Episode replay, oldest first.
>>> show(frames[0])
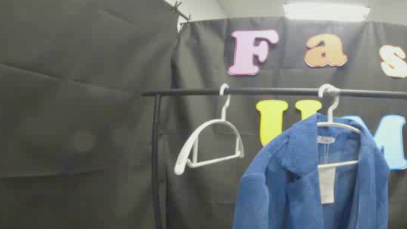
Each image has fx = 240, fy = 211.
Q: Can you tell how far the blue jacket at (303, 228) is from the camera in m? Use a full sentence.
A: The blue jacket at (303, 228) appears at a camera distance of 0.38 metres.
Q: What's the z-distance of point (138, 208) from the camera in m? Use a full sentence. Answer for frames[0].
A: Looking through the camera, point (138, 208) is about 1.16 metres away.
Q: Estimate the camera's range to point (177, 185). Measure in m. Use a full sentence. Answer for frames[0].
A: The image puts point (177, 185) at a depth of 1.33 metres.
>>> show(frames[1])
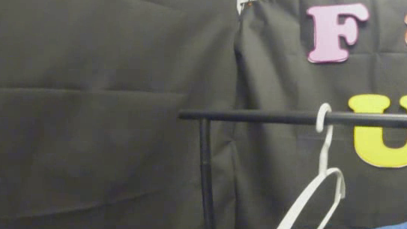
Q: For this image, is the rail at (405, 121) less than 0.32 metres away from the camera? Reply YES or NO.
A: YES.
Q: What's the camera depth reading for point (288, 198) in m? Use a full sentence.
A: The estimated depth of point (288, 198) from the camera is 0.96 metres.
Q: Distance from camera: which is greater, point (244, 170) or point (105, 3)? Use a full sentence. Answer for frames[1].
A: Comparing point (105, 3) and point (244, 170), the more distant object is point (244, 170).
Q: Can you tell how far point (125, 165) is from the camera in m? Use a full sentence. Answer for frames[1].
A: In camera coordinates, point (125, 165) has a depth of 0.79 metres.
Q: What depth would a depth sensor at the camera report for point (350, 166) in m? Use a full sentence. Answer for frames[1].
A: Point (350, 166) lies at roughly 0.79 metres from the camera.
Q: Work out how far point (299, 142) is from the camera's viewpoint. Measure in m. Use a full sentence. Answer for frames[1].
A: The estimated depth of point (299, 142) from the camera is 0.96 metres.
